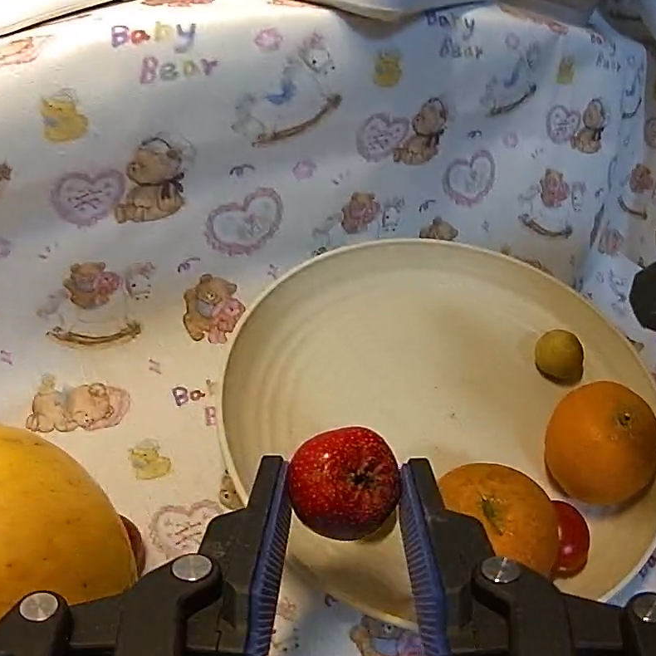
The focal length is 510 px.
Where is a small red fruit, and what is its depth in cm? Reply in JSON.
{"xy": [345, 483], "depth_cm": 10.7}
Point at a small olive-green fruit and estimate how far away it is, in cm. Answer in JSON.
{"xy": [559, 355], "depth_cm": 22.5}
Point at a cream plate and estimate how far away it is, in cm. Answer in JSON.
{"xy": [384, 333], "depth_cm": 23.9}
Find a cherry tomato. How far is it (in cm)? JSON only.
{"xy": [570, 537], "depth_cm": 16.0}
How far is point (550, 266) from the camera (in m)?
0.30
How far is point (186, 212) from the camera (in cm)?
19.8
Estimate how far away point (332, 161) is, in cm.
22.0
